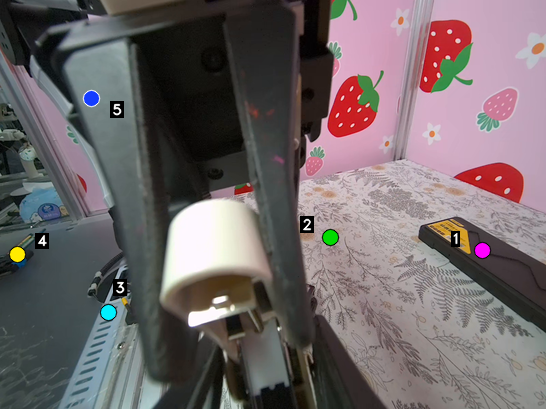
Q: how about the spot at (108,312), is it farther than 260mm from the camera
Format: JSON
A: {"estimate": true}
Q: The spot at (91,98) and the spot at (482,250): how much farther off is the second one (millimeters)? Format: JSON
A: {"estimate_mm": 315}
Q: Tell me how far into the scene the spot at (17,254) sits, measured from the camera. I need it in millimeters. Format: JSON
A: {"estimate_mm": 466}
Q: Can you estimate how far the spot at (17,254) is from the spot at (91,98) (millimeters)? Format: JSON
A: {"estimate_mm": 646}
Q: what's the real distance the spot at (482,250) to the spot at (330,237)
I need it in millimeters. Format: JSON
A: {"estimate_mm": 237}
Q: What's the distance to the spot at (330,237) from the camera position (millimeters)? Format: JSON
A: {"estimate_mm": 471}
